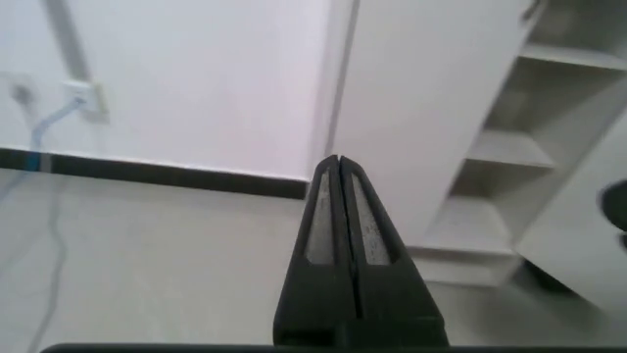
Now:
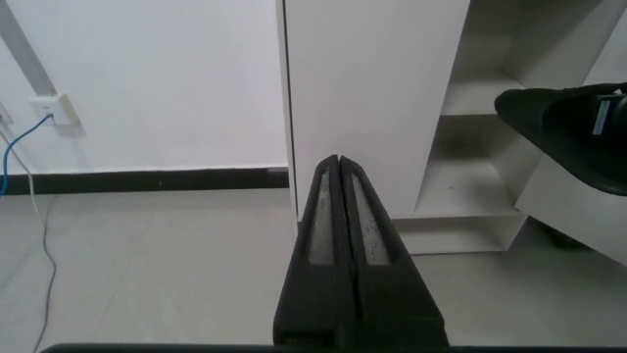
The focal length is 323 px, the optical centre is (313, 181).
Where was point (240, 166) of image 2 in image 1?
[256, 173]
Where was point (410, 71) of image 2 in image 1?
[449, 120]
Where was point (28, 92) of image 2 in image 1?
[62, 74]
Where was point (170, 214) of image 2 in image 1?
[182, 211]
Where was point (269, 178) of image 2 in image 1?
[285, 189]
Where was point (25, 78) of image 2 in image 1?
[63, 61]
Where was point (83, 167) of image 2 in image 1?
[100, 153]
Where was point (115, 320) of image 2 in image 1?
[122, 311]
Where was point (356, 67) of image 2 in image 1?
[402, 109]
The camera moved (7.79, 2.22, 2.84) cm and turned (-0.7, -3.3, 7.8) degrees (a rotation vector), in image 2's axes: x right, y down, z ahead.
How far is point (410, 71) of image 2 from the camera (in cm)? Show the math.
Same point in image 1: (449, 120)
Lens distortion: small
With the camera's turn undone = (449, 120) rotated by (0.7, 3.3, -7.8) degrees = (462, 95)
Disparity in x = 462 - 410 = 52 px
Pixels from centre = 462 - 313 = 149 px
Depth = (focal length · move right - pixels from centre · move ahead) / disparity = (323 · 7.79 - 149 · 2.84) / 52 = (2516.17 - 423.16) / 52 = 2093.01 / 52 = 40.3 cm
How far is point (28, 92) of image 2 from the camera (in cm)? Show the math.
Same point in image 1: (62, 74)
Lens distortion: small
With the camera's turn undone = (62, 74) rotated by (0.7, 3.3, -7.8) degrees = (78, 107)
Disparity in x = 78 - 28 = 50 px
Pixels from centre = 78 - 313 = -235 px
Depth = (focal length · move right - pixels from centre · move ahead) / disparity = (323 · 7.79 - (-235) · 2.84) / 50 = (2516.17 - (-667.4)) / 50 = 3183.57 / 50 = 63.7 cm
